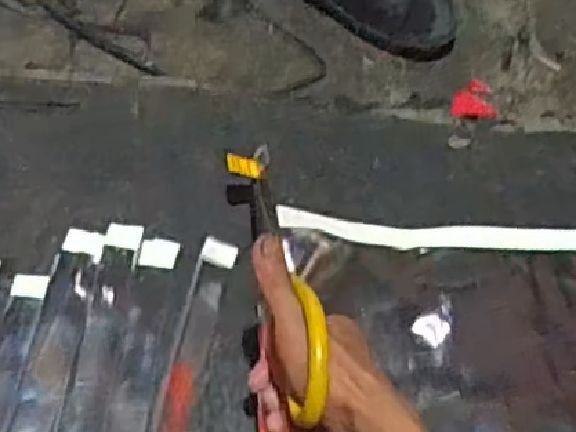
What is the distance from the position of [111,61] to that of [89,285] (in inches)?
9.51

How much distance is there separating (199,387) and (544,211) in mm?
320

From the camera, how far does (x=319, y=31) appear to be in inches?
32.44

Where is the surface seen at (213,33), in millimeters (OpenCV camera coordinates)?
(-74, -181, 795)

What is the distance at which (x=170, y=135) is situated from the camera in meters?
0.678

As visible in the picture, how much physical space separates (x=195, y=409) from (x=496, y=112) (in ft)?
1.323

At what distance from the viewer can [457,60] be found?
0.823 metres

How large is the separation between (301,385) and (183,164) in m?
0.268

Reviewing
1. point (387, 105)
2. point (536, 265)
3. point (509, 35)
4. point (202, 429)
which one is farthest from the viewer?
point (509, 35)

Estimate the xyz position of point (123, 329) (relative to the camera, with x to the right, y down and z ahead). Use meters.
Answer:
(-0.122, 0.084, 0.600)

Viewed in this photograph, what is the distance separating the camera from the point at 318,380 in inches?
18.01

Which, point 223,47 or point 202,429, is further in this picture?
point 223,47

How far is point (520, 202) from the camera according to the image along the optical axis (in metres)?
0.679

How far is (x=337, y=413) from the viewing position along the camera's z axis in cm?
44.9

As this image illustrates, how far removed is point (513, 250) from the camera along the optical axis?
63.4 cm

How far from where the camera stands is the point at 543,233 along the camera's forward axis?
65.2cm

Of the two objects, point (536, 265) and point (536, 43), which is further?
point (536, 43)

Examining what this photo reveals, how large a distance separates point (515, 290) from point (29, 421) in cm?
36.9

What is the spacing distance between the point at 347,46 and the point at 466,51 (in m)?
0.124

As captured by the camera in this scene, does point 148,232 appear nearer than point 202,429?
No

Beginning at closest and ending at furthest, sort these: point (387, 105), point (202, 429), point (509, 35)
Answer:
point (202, 429), point (387, 105), point (509, 35)

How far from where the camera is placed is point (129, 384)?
579mm

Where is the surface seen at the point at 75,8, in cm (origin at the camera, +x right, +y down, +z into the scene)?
(-21.0, -20.4, 78.8)
